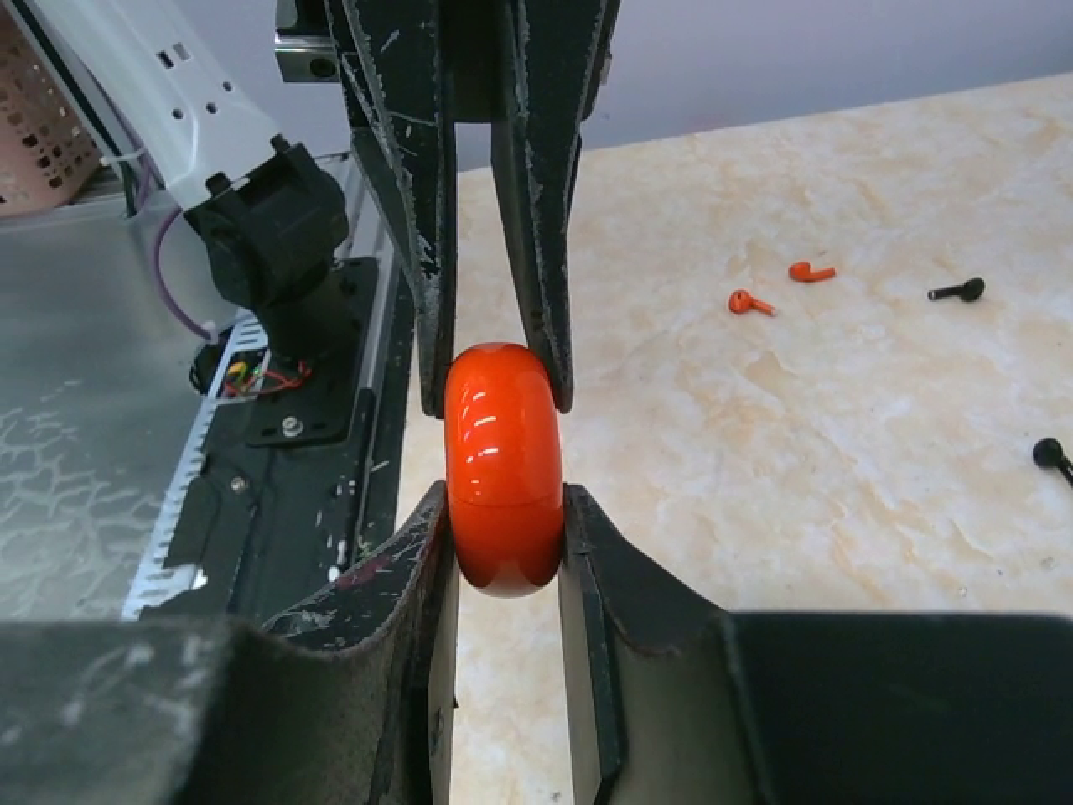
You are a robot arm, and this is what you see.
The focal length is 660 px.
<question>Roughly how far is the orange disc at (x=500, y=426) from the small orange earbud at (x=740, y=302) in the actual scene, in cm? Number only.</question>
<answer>38.9</answer>
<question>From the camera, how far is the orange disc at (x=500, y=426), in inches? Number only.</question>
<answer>4.4</answer>
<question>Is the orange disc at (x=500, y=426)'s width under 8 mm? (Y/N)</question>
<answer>N</answer>
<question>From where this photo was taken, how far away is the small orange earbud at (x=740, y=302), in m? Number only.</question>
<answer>0.463</answer>
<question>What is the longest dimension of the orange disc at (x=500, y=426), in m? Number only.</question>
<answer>0.046</answer>
